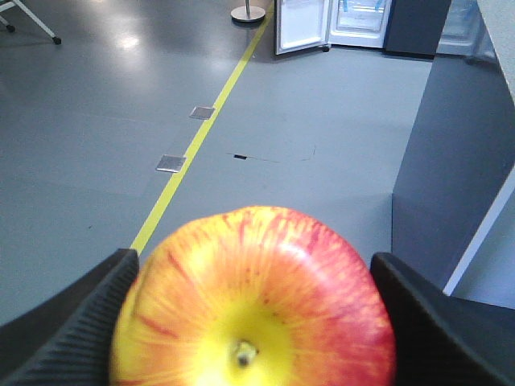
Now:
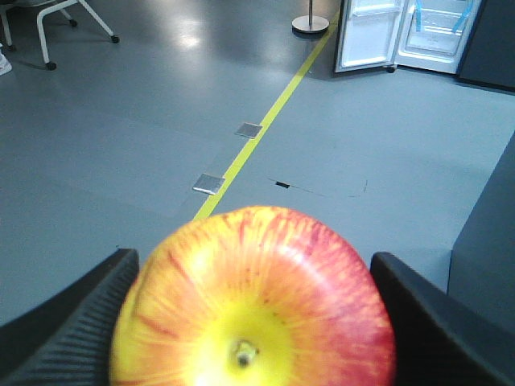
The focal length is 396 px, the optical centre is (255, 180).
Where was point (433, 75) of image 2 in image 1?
[363, 51]
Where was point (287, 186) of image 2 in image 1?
[245, 158]
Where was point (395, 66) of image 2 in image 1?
[329, 45]
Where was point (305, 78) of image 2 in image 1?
[249, 62]
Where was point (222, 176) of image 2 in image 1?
[183, 155]
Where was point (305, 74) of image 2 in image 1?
[249, 59]
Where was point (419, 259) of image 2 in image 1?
[366, 204]
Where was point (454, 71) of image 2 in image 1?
[381, 46]
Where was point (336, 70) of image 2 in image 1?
[277, 52]
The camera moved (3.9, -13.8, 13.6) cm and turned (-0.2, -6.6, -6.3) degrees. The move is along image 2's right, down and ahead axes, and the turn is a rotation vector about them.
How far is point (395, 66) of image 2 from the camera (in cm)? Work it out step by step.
Same point in image 1: (329, 45)
Lens distortion: small
Corrected for the turn = (329, 45) rotated by (0.2, 6.6, 6.3) degrees = (393, 51)
Disparity in y = 51 - 66 = -15 px
Pixels from centre = 51 - 180 = -129 px
Depth = (focal length * move down - pixels from centre * move ahead) / disparity = (396 * (-13.8) - (-129) * 13.6) / (-15) = (-5464.8 - (-1754.4)) / (-15) = -3710.4 / (-15) = 247.4 cm
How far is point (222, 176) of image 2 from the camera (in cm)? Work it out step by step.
Same point in image 1: (183, 155)
Lens distortion: small
Corrected for the turn = (183, 155) rotated by (0.2, 6.6, 6.3) degrees = (232, 149)
Disparity in y = 149 - 176 = -27 px
Pixels from centre = 149 - 180 = -31 px
Depth = (focal length * move down - pixels from centre * move ahead) / disparity = (396 * (-13.8) - (-31) * 13.6) / (-27) = (-5464.8 - (-421.6)) / (-27) = -5043.2 / (-27) = 186.8 cm
